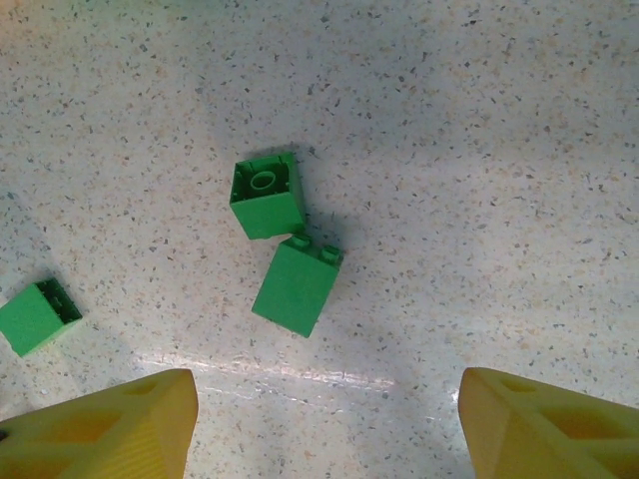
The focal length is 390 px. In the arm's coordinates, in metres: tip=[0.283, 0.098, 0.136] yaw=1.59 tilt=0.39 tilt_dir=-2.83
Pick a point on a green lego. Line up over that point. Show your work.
Green lego: at (303, 271)
Spot straight below the gripper: (352, 286)
Error right in the image ≈ -0.022 m
Error up in the image ≈ 0.012 m
Image right, in the arm's axes = (cos(yaw), sin(yaw)) = (cos(1.59), sin(1.59)) = (-0.019, 1.000)
Image up, in the arm's axes = (-sin(yaw), cos(yaw)) = (-1.000, -0.019)
Move = error right × image right + error up × image up = -0.022 × (-0.019, 1.000) + 0.012 × (-1.000, -0.019) = (-0.012, -0.022) m
New position = tip + move = (0.283, 0.098) + (-0.012, -0.022) = (0.271, 0.076) m
Distance to move = √((-0.012)² + (-0.022)²) = 0.025 m
Lined up already (within 0.02 m)? 0.025 ≥ 0.02, so no
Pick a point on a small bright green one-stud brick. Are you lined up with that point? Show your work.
Small bright green one-stud brick: at (41, 311)
Spot straight below the gripper: (352, 286)
Error right in the image ≈ -0.182 m
Error up in the image ≈ -0.016 m
Image right, in the arm's axes = (cos(yaw), sin(yaw)) = (cos(1.59), sin(1.59)) = (-0.019, 1.000)
Image up, in the arm's axes = (-sin(yaw), cos(yaw)) = (-1.000, -0.019)
Move = error right × image right + error up × image up = -0.182 × (-0.019, 1.000) + (-0.016) × (-1.000, -0.019) = (0.019, -0.182) m
New position = tip + move = (0.283, 0.098) + (0.019, -0.182) = (0.302, -0.084) m
Distance to move = √(0.019² + (-0.182)²) = 0.183 m
Lined up (within 0.02 m)? 0.183 ≥ 0.02, so no
